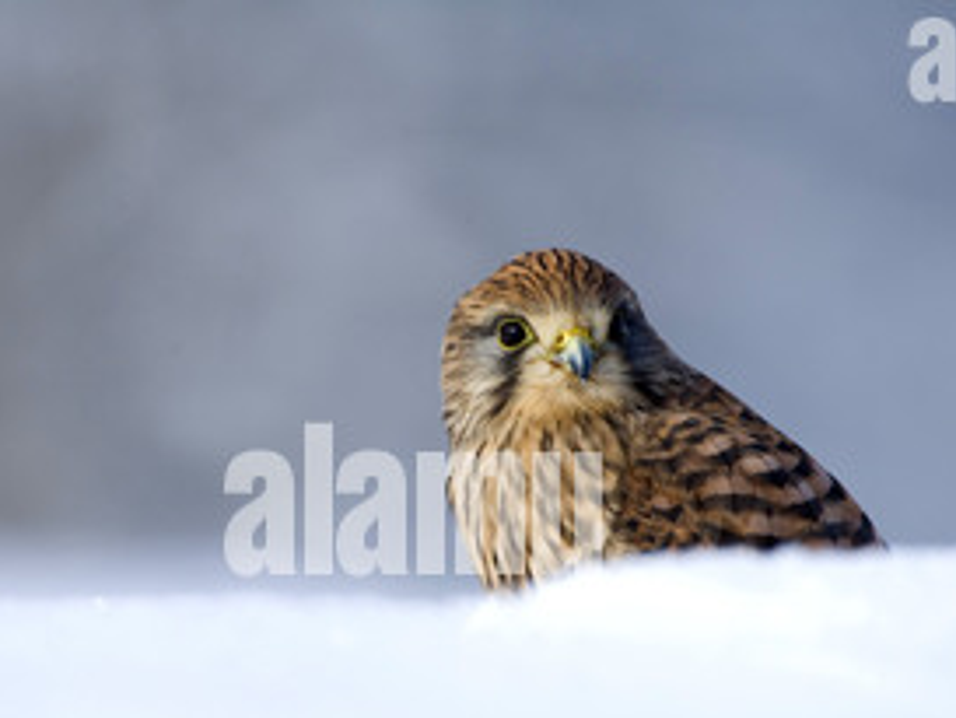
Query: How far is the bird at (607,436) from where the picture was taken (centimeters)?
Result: 48.9 centimeters
